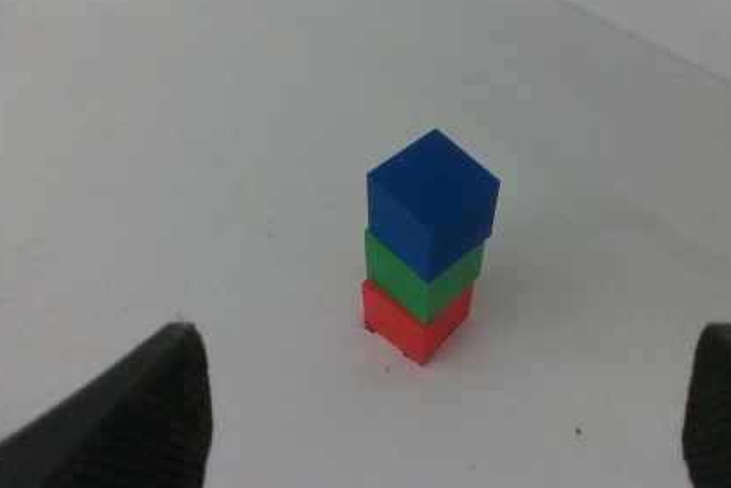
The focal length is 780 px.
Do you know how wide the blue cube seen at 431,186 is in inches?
~2.6 inches
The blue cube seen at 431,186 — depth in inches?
~15.8 inches
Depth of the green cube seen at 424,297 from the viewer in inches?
~17.1 inches
